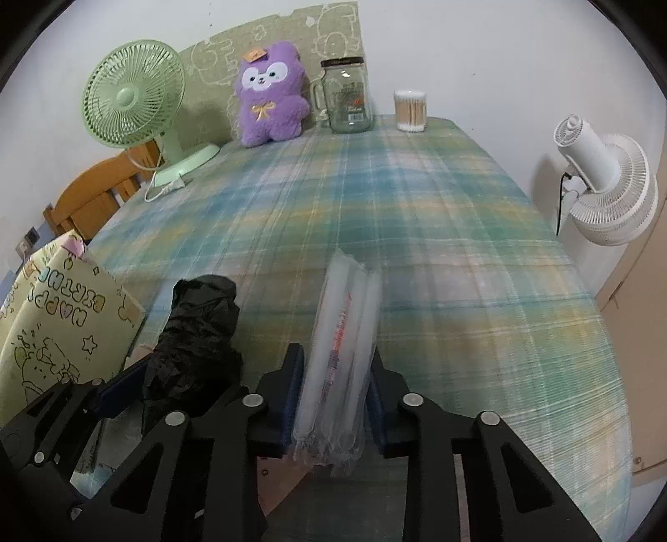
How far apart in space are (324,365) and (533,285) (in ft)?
0.50

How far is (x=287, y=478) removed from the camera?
0.296ft

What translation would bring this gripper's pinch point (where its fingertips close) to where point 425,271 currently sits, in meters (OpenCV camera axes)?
(0.061, -0.047, 0.032)

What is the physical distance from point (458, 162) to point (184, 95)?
603 millimetres

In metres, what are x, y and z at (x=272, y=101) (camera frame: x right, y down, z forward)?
(-0.103, -0.326, 0.355)

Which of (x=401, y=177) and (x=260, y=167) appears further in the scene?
(x=260, y=167)

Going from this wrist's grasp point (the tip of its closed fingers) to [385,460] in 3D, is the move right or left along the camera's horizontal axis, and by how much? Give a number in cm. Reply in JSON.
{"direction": "right", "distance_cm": 2.3}

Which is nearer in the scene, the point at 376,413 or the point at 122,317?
the point at 376,413

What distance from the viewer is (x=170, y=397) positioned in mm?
93

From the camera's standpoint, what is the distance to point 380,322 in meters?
0.14

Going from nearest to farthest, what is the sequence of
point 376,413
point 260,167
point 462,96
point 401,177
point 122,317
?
1. point 376,413
2. point 122,317
3. point 401,177
4. point 260,167
5. point 462,96

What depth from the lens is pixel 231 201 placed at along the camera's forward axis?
0.27 metres

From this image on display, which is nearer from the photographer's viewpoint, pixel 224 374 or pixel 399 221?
pixel 224 374

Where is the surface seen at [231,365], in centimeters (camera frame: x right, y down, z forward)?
(-5.2, 4.0, 12.2)

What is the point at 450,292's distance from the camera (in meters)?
0.15

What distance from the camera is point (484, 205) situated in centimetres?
20.1

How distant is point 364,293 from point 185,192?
0.37 metres

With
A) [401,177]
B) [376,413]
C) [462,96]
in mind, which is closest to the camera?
[376,413]

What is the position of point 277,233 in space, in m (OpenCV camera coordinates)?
(-0.046, -0.046, 0.213)

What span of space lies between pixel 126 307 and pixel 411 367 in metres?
0.20

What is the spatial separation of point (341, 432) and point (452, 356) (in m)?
0.08

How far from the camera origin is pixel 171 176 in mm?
409

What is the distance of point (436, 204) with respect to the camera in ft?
0.68

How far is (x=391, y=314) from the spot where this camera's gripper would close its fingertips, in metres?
0.04

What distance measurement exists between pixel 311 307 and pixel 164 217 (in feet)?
0.93

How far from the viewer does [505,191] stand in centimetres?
21.5

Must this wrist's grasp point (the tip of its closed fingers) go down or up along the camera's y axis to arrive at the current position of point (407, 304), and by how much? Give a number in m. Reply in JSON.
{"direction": "up", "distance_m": 0.026}
